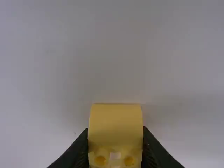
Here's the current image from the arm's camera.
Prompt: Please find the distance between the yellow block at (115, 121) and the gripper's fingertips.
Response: Around 2.0 cm

